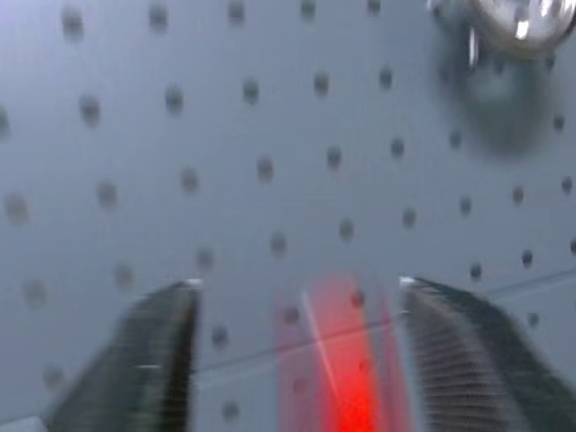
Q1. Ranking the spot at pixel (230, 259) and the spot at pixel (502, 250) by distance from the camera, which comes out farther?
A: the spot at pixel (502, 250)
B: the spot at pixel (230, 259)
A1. A

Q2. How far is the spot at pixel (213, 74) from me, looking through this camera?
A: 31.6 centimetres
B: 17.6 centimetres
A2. B

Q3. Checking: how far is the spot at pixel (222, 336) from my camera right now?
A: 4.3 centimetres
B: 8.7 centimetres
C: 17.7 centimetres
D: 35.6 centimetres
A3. C

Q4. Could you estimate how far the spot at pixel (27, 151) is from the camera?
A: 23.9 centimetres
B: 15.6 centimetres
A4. B

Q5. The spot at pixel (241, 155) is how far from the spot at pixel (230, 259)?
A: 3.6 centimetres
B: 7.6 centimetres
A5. A

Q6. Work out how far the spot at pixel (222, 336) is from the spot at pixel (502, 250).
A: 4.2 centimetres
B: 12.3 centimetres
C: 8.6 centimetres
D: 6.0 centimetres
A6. B

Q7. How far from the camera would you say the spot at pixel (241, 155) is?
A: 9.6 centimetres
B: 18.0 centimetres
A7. B

